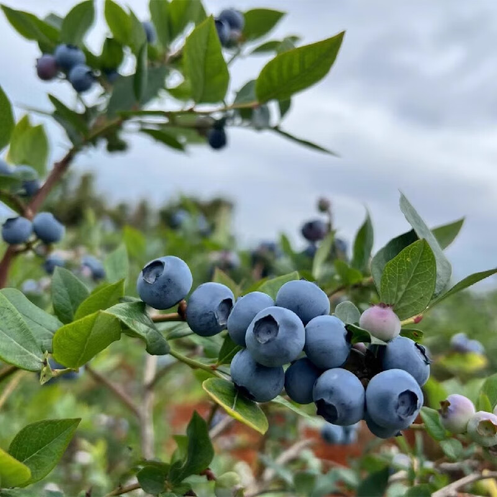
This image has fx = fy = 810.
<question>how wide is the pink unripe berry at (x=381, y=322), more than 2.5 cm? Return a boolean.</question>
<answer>False</answer>
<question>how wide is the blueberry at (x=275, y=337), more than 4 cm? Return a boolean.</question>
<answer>False</answer>
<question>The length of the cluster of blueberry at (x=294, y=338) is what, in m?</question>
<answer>Best guess, 0.086 m.</answer>
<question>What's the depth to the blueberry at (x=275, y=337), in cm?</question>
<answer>That's 21.6 cm.</answer>
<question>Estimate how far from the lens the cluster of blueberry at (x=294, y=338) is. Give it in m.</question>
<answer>Estimated at 0.221 m.</answer>
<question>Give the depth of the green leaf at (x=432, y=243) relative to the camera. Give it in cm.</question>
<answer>About 24.8 cm from the camera.</answer>
